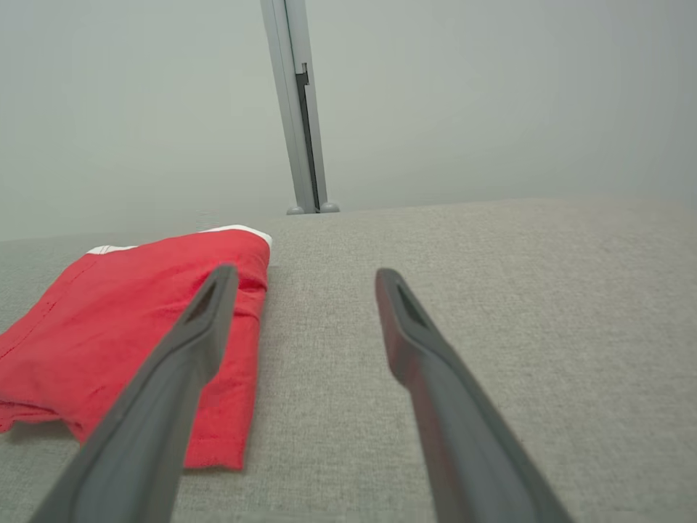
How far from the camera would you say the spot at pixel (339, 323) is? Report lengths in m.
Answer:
0.245
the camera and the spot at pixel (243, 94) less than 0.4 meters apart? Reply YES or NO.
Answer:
NO
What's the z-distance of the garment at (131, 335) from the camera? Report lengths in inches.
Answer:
7.2
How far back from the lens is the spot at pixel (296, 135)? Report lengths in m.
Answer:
0.637
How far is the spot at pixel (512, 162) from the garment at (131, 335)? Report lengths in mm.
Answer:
657
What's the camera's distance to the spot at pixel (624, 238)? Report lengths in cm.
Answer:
31.7
